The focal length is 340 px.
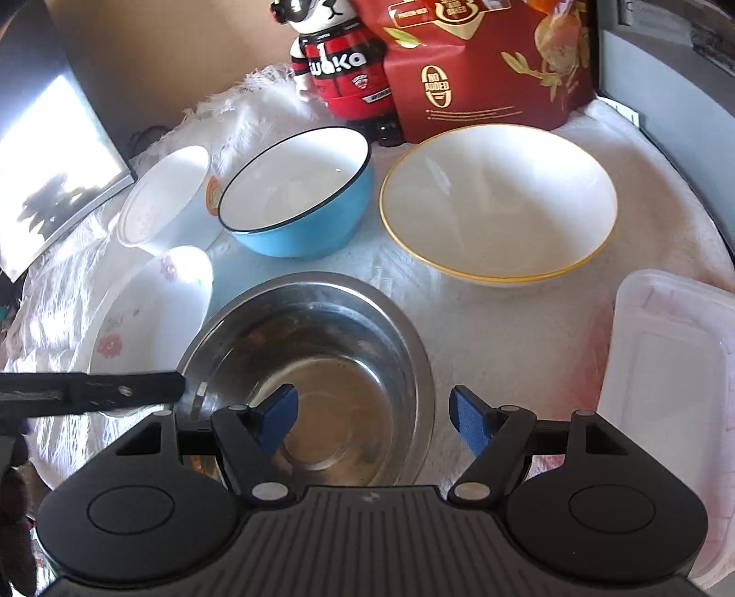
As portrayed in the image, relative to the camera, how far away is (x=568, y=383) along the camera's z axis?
0.582 ft

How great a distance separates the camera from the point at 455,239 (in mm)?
244

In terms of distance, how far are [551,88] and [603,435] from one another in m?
0.350

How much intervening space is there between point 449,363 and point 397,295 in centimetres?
6.7

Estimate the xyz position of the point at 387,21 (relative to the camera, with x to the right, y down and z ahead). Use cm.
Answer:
(1.4, -26.2, 22.9)

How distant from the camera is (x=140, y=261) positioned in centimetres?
39.6

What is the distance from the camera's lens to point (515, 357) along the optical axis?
7.80 inches

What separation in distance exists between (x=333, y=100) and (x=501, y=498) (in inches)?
14.79

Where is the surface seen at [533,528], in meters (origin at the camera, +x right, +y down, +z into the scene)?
(0.027, 0.037, 0.043)

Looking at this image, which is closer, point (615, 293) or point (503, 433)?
point (503, 433)

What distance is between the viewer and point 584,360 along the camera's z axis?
18.1cm

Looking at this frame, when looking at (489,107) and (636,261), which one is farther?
(489,107)

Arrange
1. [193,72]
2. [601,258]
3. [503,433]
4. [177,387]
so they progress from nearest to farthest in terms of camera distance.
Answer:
[503,433]
[177,387]
[601,258]
[193,72]

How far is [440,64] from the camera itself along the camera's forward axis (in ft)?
0.829

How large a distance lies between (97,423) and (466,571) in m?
0.414

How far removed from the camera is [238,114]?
40.2cm

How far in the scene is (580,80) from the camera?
0.270 metres

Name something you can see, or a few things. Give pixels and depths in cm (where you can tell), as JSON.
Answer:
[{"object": "steel bowl", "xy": [313, 368]}, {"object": "blue bowl", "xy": [299, 207]}, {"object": "yellow-rimmed bowl", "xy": [501, 202], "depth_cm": 23.9}, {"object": "white tablecloth", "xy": [483, 331], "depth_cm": 21.5}, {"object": "clear plastic container", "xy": [675, 368]}]
